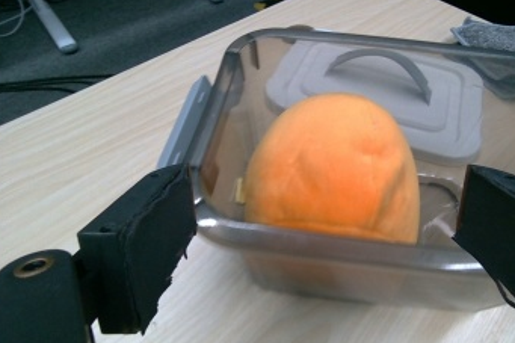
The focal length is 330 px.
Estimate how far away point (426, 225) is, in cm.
29.0
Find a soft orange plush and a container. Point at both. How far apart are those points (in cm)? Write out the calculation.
Soft orange plush: at (331, 177), depth: about 18.8 cm
Container: at (485, 95), depth: about 26.0 cm
Gap across the image: about 14.6 cm
Depth gap = 26.0 - 18.8 = 7.2 cm
Total distance = sqrt(gap across the image^2 + depth gap^2) = sqrt(14.6^2 + 7.2^2) = 16.3 cm
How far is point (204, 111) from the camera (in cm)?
18.3
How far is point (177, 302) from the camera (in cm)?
24.1
